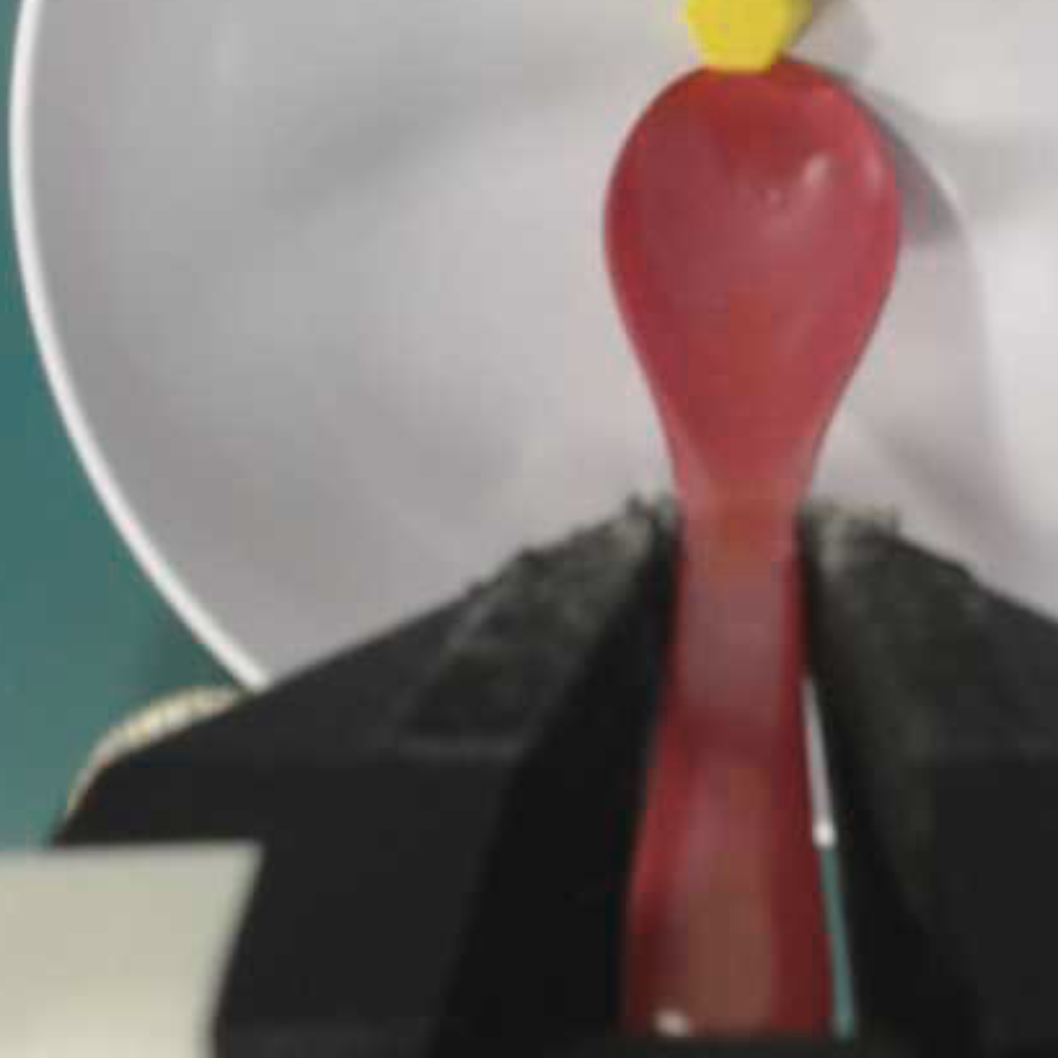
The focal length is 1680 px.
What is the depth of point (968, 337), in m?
0.21
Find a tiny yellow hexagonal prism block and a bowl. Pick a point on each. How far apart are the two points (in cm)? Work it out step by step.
Tiny yellow hexagonal prism block: at (748, 14), depth ≈ 20.0 cm
Bowl: at (332, 410), depth ≈ 21.4 cm
Difference across the image ≈ 7.1 cm
Depth difference = 21.4 - 20.0 = 1.4 cm
Distance = sqrt(difference across the image^2 + depth difference^2) = sqrt(7.1^2 + 1.4^2) = 7.2 cm
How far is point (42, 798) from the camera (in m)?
0.28
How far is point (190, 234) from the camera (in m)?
0.20
